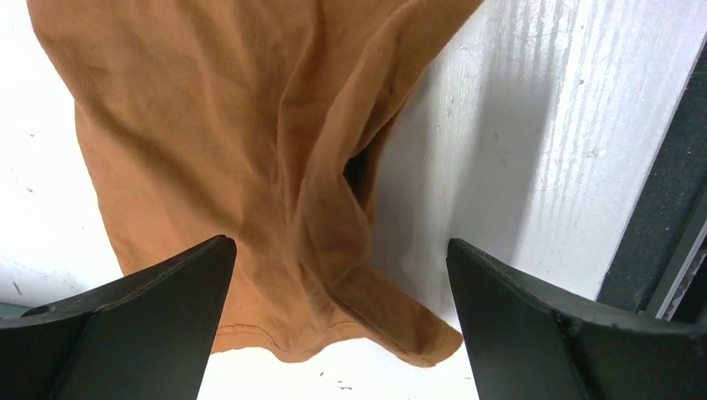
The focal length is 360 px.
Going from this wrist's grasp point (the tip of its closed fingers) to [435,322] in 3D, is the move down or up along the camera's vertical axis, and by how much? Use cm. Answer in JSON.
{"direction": "down", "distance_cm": 3.2}

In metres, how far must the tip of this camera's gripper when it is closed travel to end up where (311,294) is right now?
0.024

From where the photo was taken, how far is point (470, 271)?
4.74 inches

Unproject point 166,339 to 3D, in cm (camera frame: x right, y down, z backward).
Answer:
(-5.0, 3.7, -9.7)

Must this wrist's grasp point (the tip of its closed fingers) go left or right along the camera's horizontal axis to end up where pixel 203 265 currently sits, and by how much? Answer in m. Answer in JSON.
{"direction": "left", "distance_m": 0.044}

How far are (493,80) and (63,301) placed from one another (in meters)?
0.135

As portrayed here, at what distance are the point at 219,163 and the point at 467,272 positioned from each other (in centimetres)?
10.8

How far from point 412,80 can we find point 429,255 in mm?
75

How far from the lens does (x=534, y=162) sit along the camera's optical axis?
0.127 m

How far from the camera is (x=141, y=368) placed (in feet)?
0.282

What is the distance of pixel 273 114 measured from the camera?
0.450 ft

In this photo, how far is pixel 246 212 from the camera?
0.158 metres

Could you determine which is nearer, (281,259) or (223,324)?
(281,259)

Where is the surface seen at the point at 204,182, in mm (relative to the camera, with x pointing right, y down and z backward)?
(-65, -10, -158)

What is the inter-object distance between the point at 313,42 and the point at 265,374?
19.9cm

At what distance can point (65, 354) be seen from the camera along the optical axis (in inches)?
2.49

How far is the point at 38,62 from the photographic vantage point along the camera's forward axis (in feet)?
0.520

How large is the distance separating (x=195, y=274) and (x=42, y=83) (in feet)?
0.426

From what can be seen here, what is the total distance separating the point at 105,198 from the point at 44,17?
81 mm

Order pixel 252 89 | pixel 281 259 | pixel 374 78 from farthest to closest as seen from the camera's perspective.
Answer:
1. pixel 281 259
2. pixel 252 89
3. pixel 374 78

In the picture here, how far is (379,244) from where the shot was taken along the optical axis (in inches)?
6.29

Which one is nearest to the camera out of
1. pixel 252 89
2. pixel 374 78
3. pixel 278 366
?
pixel 374 78

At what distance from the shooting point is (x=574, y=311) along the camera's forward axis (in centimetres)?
7.5

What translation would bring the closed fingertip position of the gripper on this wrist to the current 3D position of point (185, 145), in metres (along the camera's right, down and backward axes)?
(-0.065, -0.042, -0.003)

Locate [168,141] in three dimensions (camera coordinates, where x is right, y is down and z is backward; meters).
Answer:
(-0.078, -0.027, -0.153)

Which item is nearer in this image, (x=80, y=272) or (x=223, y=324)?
(x=223, y=324)
